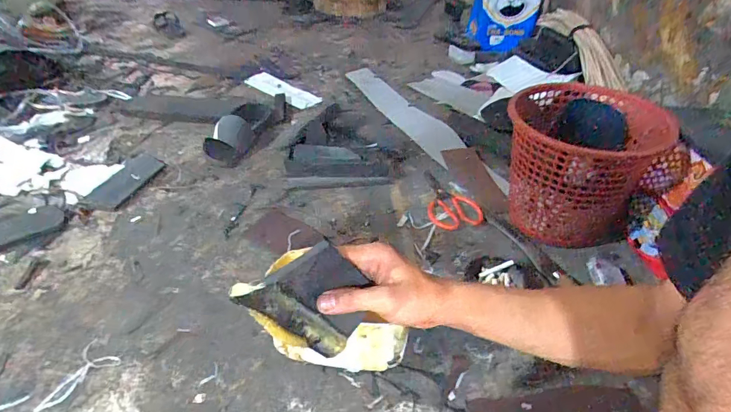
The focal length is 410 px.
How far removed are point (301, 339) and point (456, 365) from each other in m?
0.312

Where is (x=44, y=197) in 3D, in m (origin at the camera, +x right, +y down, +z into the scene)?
(-0.683, -0.019, 0.868)

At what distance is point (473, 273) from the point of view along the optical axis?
718mm

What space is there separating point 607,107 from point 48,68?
4.774 feet

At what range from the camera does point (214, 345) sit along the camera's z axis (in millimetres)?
611

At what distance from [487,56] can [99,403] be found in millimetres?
1545

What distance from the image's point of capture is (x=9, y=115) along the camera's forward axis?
3.572ft

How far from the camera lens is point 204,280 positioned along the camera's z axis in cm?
71.3

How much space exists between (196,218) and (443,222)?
0.501 m

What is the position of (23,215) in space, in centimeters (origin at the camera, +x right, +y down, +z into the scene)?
(-68.5, 2.0, 81.9)

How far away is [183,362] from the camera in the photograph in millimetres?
592

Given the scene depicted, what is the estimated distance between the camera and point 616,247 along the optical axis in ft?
2.543

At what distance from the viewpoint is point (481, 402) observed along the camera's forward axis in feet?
1.854

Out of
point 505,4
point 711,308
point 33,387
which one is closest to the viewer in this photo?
point 711,308

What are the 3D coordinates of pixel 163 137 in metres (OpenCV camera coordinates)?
(-0.535, -0.181, 1.079)

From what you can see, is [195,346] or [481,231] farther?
[481,231]

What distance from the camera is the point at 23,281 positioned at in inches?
27.37

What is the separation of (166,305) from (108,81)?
3.122 ft

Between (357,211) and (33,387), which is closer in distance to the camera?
(33,387)

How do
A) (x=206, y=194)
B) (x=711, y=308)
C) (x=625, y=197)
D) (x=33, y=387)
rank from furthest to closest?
(x=206, y=194)
(x=625, y=197)
(x=33, y=387)
(x=711, y=308)

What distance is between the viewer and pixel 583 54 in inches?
44.47

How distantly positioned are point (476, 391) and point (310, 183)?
55.1 centimetres

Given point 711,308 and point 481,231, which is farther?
point 481,231
